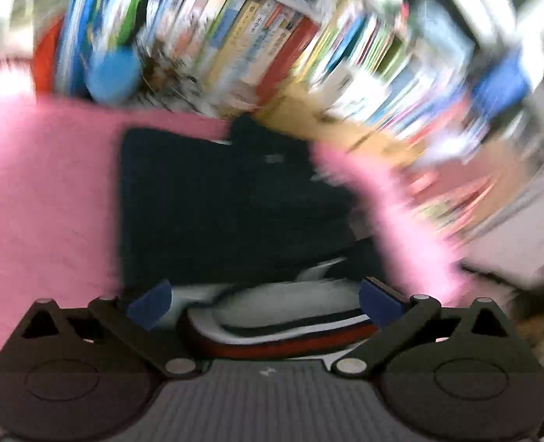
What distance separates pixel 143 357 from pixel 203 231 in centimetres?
26.9

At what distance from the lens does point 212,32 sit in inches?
14.57

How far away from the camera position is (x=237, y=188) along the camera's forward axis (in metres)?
0.381

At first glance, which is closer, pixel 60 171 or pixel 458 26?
pixel 60 171

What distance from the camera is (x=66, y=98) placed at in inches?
12.41

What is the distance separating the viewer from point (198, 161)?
1.202 feet

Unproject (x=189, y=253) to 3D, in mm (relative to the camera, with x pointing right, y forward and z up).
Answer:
(-89, 304, -36)

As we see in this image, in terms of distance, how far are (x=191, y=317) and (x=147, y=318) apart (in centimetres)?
18.4

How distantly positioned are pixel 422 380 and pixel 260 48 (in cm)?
47.6

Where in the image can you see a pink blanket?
(34,200)

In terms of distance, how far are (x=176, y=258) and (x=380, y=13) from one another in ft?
1.770

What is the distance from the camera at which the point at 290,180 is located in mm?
443

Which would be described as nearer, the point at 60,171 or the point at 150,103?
the point at 60,171

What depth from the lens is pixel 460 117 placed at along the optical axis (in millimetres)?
623

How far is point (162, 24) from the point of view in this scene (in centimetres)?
31.8

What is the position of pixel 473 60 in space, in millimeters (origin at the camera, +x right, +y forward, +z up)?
(527, 534, 409)

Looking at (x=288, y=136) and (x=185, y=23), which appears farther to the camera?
(x=288, y=136)

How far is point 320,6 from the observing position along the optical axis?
15.13 inches
